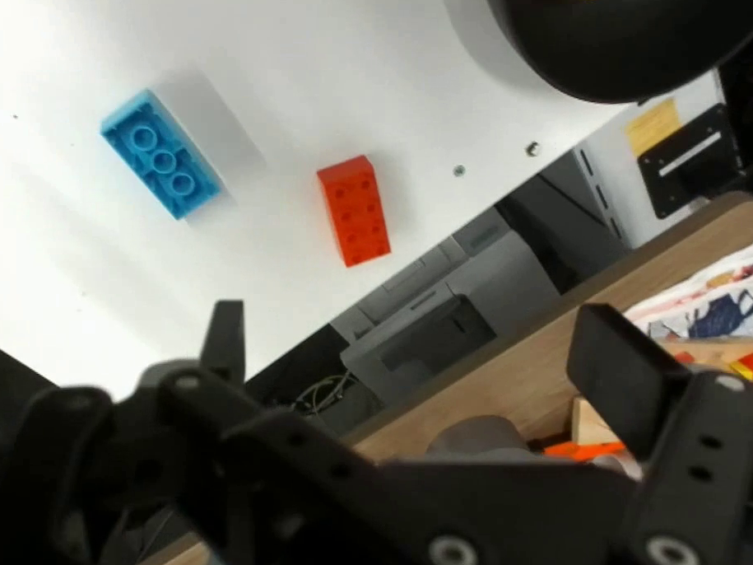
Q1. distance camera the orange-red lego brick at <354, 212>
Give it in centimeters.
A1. 36.6 centimeters.

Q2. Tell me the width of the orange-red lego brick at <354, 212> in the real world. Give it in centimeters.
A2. Just about 3.2 centimeters.

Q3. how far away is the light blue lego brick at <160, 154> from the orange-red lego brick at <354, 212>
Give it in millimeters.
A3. I get 118 millimeters.

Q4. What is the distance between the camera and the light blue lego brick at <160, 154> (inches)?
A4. It's roughly 13.2 inches from the lens.

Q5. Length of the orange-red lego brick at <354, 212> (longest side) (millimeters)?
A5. Best guess, 64 millimeters.

